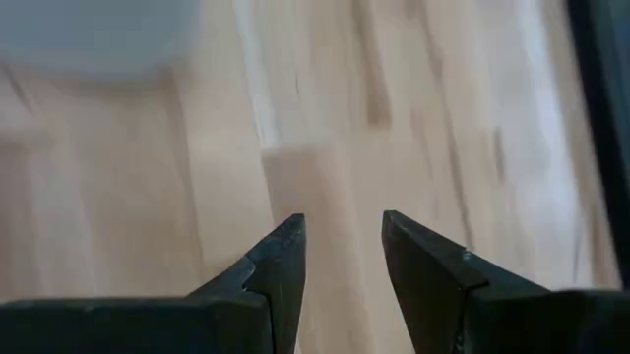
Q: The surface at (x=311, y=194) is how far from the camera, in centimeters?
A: 17.6
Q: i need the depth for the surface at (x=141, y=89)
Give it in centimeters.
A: 15.3
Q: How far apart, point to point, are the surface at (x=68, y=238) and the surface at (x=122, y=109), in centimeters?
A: 6.2
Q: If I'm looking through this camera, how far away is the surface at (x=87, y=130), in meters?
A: 0.145
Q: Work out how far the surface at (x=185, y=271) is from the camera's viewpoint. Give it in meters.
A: 0.154
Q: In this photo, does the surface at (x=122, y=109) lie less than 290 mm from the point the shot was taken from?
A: yes
